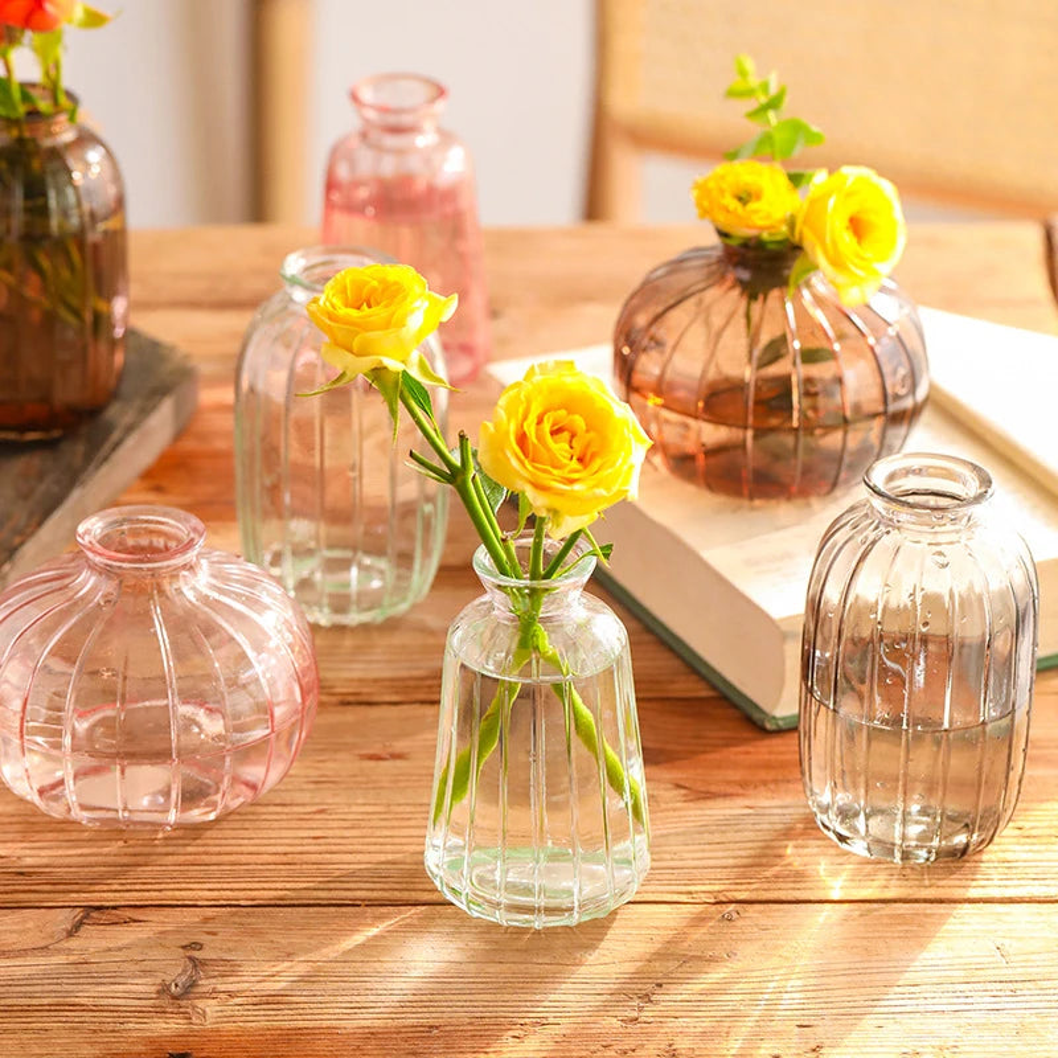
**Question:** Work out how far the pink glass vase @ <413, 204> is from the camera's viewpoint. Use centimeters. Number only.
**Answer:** 109.2

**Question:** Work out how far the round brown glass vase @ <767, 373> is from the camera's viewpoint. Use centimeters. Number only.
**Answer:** 91.0

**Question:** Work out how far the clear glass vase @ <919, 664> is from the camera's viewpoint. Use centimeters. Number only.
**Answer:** 79.5

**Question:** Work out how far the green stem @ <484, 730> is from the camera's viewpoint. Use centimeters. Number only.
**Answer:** 77.0

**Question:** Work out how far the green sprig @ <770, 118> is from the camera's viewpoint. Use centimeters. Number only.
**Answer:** 91.0

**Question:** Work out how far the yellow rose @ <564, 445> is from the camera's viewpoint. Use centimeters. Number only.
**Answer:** 71.2

